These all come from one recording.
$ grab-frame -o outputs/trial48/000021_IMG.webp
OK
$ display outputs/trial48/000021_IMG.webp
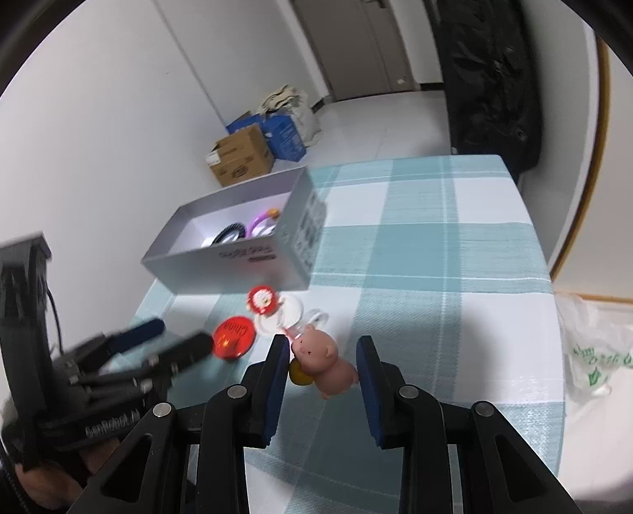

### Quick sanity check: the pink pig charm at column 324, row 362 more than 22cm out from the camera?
No.

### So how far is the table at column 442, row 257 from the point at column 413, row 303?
~4.5cm.

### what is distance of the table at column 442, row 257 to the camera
~17.9cm.

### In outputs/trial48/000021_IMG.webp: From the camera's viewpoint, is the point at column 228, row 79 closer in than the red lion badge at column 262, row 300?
No.

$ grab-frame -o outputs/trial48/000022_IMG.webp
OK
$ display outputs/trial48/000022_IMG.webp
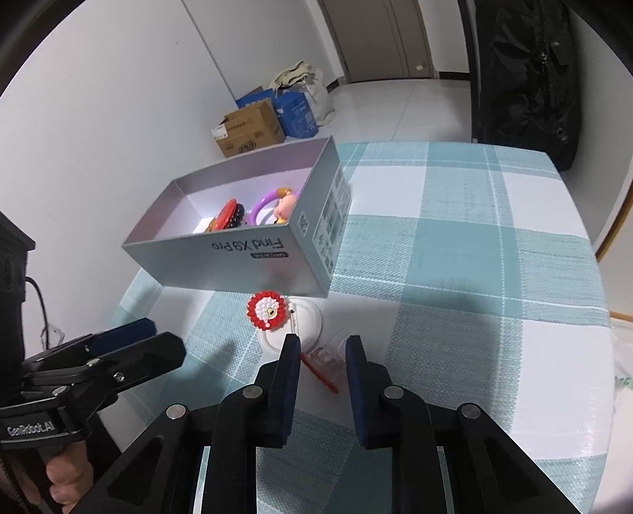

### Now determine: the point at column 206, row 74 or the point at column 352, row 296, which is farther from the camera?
The point at column 206, row 74.

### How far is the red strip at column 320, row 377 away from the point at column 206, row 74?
~138.5cm.

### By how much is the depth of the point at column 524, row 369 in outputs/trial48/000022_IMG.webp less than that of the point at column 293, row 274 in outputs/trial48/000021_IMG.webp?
10.9cm.

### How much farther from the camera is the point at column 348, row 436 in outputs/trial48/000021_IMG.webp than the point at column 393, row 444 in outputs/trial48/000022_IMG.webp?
6.0cm.

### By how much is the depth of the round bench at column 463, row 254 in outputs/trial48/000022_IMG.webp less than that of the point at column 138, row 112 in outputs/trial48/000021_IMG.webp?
63.6cm.

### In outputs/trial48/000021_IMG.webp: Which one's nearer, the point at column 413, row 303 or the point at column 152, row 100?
The point at column 413, row 303.

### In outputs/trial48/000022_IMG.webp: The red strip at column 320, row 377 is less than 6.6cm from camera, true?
No.

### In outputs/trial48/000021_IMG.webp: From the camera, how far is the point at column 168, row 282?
~25.4cm.

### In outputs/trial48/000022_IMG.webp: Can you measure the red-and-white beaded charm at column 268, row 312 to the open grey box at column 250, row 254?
~3.5cm.

